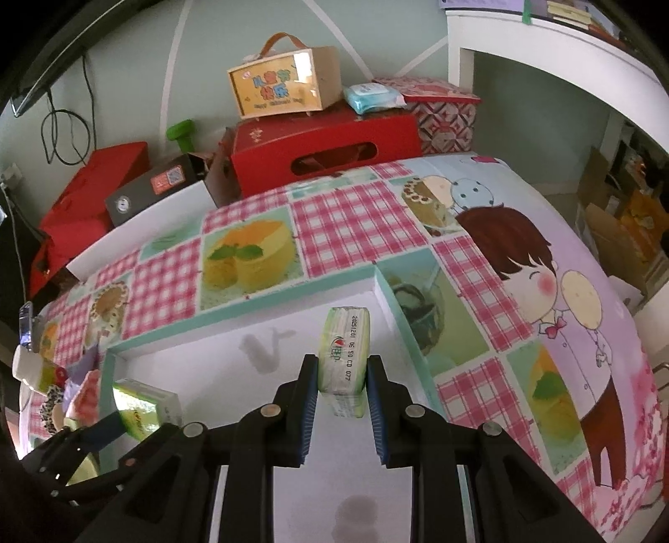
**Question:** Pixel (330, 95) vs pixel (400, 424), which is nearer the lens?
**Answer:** pixel (400, 424)

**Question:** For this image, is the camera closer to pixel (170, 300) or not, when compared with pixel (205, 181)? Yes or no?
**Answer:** yes

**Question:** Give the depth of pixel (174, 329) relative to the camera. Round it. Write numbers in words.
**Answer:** twenty centimetres

